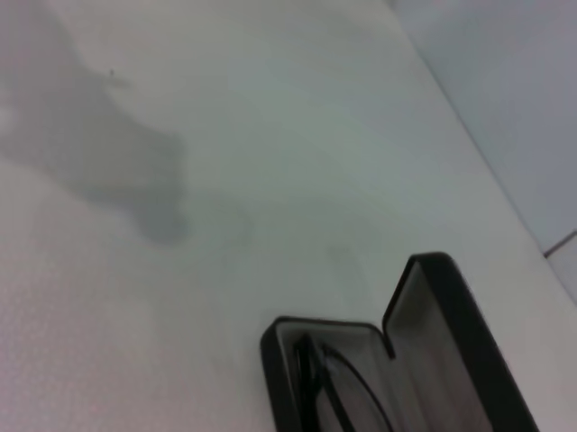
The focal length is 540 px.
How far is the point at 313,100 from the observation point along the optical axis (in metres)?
0.424

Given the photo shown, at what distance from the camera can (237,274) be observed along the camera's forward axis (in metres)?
0.276

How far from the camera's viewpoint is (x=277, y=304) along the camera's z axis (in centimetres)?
27.4

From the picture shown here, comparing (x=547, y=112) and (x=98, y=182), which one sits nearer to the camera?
(x=98, y=182)

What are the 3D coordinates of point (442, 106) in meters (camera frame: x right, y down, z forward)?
(0.147, -0.111, 0.547)

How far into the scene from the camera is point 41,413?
0.188 m

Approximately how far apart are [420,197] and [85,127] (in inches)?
9.61

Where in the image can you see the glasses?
(328,388)

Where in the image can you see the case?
(425,360)

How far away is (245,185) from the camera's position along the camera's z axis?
0.322 metres

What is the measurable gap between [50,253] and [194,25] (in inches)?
9.25

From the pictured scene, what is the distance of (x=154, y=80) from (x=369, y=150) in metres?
0.169

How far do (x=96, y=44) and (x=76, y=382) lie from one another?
0.212 metres

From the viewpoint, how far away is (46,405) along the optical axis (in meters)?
0.191

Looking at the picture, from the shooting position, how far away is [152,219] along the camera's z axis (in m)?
0.270

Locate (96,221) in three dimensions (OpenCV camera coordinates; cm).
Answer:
(-9.1, 0.2, 25.1)

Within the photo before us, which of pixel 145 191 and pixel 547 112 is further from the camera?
pixel 547 112

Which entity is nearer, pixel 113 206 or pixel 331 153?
pixel 113 206

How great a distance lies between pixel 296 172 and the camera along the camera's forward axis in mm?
356
